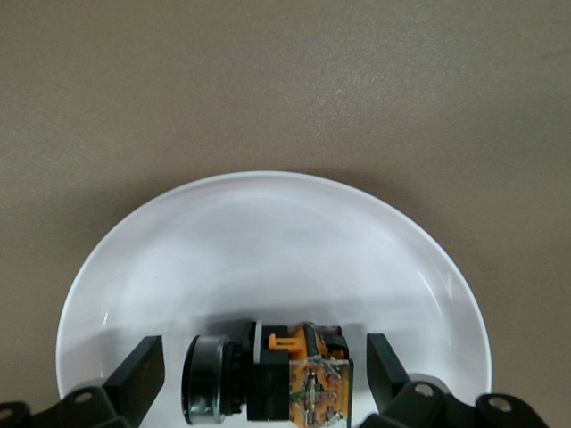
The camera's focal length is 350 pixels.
With depth held fixed, what translation aligns the gripper with the plate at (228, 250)? In centimetres, please.
1.5 to the left; 4.6 up

